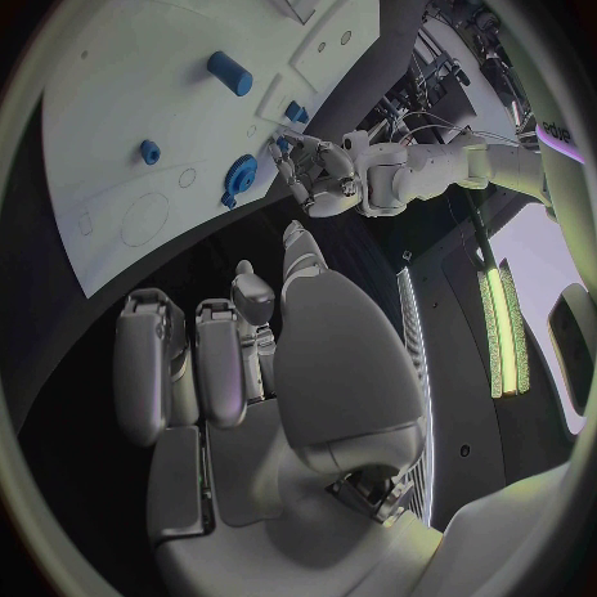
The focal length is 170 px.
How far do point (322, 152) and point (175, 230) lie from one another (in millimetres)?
236

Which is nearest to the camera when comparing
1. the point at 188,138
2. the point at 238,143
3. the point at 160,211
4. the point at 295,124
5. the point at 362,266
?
the point at 188,138

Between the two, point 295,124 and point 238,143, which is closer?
point 238,143

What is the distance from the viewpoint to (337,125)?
16.27 inches

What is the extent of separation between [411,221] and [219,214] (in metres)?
3.044

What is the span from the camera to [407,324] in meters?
2.133

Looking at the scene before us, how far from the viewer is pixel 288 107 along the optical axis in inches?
7.47

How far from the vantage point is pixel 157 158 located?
87mm

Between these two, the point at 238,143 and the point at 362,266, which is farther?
the point at 362,266

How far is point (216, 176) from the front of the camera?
202mm

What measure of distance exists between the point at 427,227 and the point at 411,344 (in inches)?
65.05

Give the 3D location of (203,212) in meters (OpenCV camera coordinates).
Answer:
(-0.150, -0.109, 0.237)

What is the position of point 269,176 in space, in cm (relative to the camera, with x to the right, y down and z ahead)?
(-6.3, -21.5, 34.2)

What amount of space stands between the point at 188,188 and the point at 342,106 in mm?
408

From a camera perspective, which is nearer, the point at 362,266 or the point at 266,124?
the point at 266,124

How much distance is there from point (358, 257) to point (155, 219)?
5.864 feet

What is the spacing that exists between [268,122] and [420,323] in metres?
2.549

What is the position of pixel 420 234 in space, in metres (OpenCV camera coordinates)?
(2.071, -0.856, 2.447)

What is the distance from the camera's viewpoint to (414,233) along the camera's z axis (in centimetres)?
246.3

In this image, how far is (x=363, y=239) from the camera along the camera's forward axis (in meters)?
2.057

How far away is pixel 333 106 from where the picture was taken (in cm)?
30.2

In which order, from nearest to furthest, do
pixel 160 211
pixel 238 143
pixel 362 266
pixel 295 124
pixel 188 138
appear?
pixel 188 138 < pixel 160 211 < pixel 238 143 < pixel 295 124 < pixel 362 266

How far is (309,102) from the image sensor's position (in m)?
0.217
